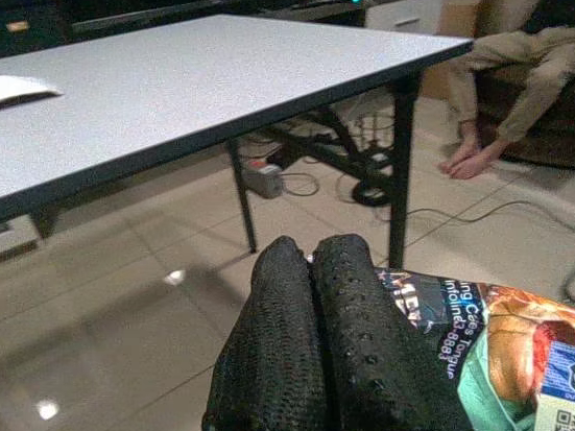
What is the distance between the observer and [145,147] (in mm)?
384

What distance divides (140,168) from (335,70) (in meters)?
0.289

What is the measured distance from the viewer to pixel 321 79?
522 millimetres

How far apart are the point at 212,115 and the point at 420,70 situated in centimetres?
32.3

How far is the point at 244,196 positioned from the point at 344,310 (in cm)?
121.6

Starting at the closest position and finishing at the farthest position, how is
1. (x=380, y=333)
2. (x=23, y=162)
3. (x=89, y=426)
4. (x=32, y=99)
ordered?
(x=380, y=333) → (x=23, y=162) → (x=32, y=99) → (x=89, y=426)

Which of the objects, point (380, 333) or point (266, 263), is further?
point (266, 263)

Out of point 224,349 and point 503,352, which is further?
point 503,352

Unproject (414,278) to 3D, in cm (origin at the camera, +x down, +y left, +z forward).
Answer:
(1.7, -3.4, 11.4)

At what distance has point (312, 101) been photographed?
0.490m

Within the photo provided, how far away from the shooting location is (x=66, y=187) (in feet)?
1.154

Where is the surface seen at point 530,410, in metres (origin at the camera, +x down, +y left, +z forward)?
(0.042, -0.052, 0.091)

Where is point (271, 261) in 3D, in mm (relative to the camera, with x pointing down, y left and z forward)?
(9, 3, 86)

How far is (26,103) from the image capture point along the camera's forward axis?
1.762ft

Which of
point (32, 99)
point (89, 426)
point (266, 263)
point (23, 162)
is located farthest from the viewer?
point (89, 426)

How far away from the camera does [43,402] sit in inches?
37.07

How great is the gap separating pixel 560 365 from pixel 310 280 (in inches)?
2.34

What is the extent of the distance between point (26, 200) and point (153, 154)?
0.366 feet

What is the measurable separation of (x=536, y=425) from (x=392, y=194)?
0.688m

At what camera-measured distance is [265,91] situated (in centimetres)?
49.9

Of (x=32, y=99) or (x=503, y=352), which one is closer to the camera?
(x=503, y=352)

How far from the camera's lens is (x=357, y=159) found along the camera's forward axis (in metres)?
0.807

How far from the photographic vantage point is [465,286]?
110mm
